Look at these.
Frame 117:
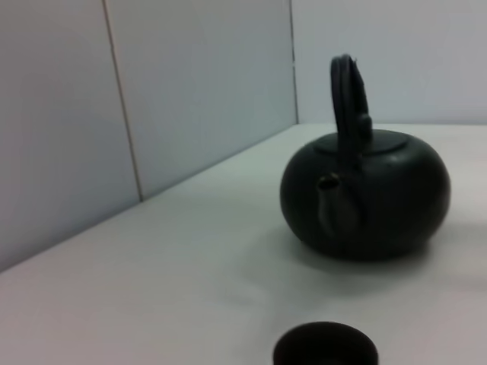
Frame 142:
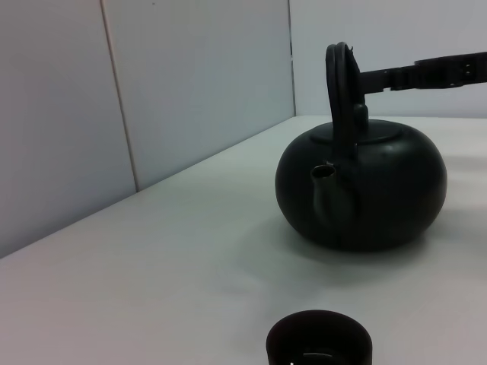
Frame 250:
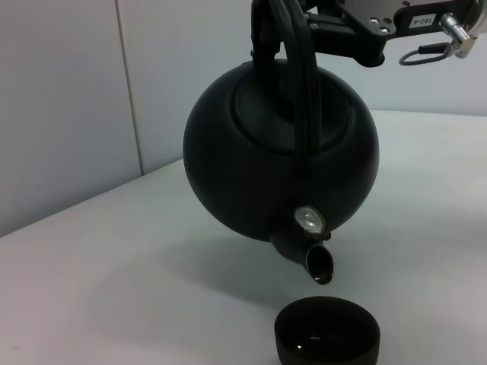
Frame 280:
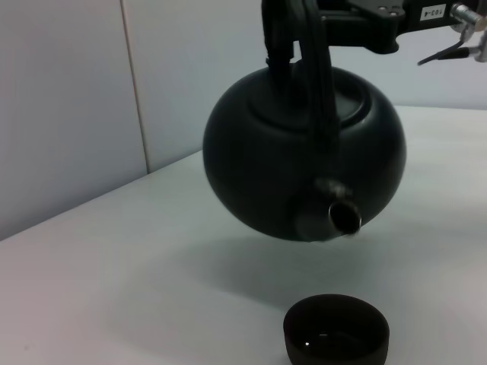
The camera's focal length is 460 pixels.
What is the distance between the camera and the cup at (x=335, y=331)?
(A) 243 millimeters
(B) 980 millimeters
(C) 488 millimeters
A
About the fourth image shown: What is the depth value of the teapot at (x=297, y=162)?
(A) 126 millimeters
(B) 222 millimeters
B
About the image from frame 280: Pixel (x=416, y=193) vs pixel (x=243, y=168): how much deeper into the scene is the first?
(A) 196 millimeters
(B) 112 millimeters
A
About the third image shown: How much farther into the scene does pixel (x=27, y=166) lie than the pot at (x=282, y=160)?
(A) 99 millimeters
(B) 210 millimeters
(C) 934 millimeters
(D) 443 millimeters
B
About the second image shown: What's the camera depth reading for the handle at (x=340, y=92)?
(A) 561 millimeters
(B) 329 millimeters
B
